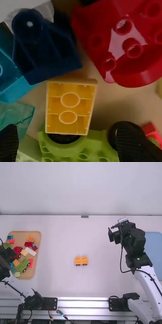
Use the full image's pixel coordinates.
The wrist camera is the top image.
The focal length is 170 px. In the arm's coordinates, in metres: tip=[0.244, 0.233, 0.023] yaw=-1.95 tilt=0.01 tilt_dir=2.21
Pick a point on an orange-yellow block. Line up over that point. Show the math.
Orange-yellow block: pixel (70, 107)
Going straight down, the gripper lands at: (68, 102)
Gap right in the picture ≈ 0.001 m
Gap up in the picture ≈ -0.004 m
Picture right, in the arm's axes = (cos(yaw), sin(yaw)) = (cos(-1.95), sin(-1.95)) = (-0.370, -0.929)
Picture up, in the arm's axes = (-sin(yaw), cos(yaw)) = (0.929, -0.370)
Move = gap right × picture right + gap up × picture up = 0.001 × (-0.370, -0.929) + (-0.004) × (0.929, -0.370) = (-0.004, 0.001) m
Target = tip + move = (0.244, 0.233) + (-0.004, 0.001) = (0.240, 0.234) m
Length of the move = √((-0.004)² + 0.001²) = 0.004 m
Already lined up (within 0.02 m)? 0.004 < 0.02, so yes
